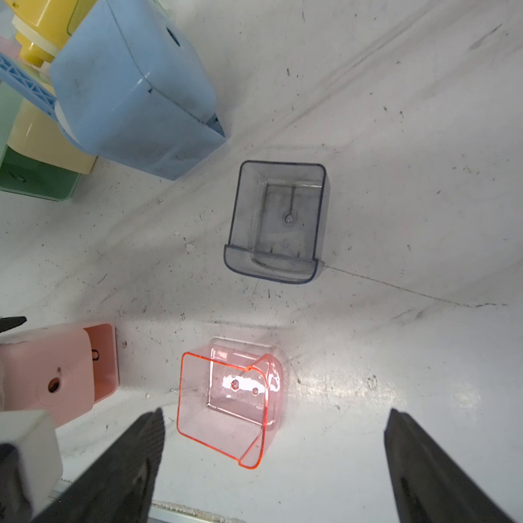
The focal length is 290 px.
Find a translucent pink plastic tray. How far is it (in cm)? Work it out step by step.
Position in the image: (233, 395)
Opposite edges: (220, 452), (240, 342)
Apparent size = sqrt((240 - 220)**2 + (452 - 342)**2) = 112 px
Physical size ~ 7.6 cm
Distance from the camera = focal length * physical size / apparent size = 290 * 7.6 / 112 = 19.7 cm
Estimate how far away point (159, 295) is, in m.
0.225
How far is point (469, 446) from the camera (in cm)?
15.7
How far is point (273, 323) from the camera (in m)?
0.195
